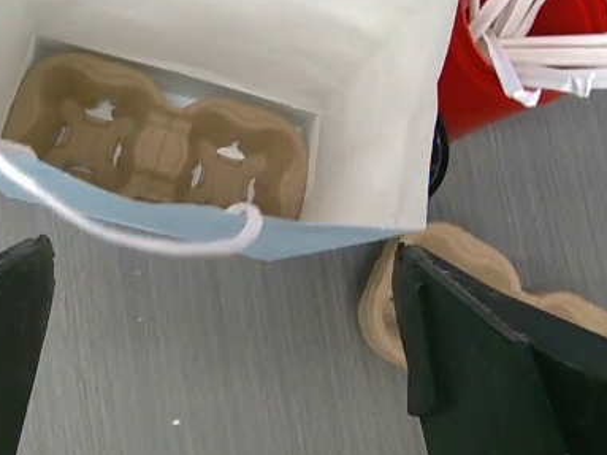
- the brown pulp carrier tray at [91, 113] lateral displacement relative to the gripper (millimetres; use signs: + is left): +108
- fingertip approach distance the brown pulp carrier tray at [91, 113] (millimetres): 269
